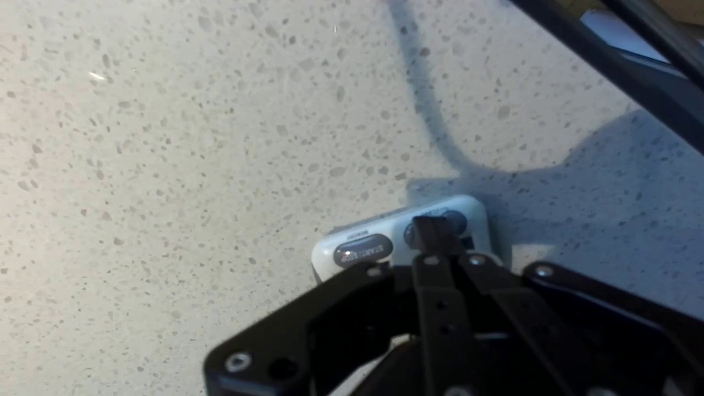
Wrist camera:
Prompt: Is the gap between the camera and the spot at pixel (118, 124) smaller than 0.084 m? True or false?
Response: false

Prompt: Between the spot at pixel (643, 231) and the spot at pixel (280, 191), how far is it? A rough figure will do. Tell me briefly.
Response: About 0.17 m.

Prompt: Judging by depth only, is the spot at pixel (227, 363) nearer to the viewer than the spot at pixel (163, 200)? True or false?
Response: true

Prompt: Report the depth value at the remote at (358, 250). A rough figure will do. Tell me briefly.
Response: Around 0.18 m.

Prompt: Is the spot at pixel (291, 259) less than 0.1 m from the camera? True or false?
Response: false

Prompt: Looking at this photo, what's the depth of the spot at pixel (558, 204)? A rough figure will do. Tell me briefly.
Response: About 0.18 m from the camera.

